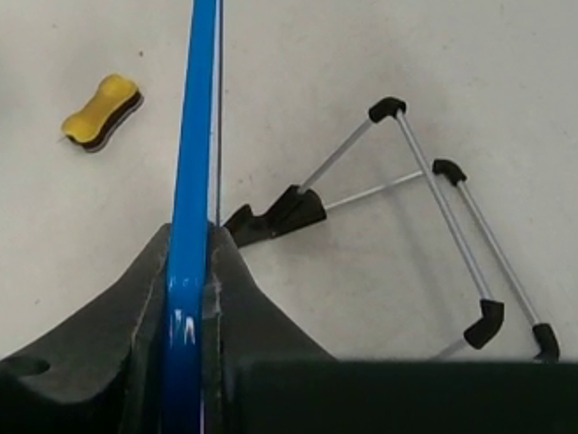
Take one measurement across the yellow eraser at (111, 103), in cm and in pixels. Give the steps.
Real span ≈ 7.2 cm
Edges: (75, 142), (131, 82)
Span in pixels = sqrt((131 - 75)^2 + (142 - 82)^2) = 82 px
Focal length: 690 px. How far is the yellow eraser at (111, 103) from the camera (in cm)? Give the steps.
Distance = focal length * real span / span in pixels = 690 * 7.2 / 82 = 60.6 cm
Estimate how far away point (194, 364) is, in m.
0.093
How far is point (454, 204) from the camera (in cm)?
47.3
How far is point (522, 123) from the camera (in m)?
0.494
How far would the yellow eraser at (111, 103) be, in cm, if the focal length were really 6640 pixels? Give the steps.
Distance = focal length * real span / span in pixels = 6640 * 7.2 / 82 = 583.0 cm
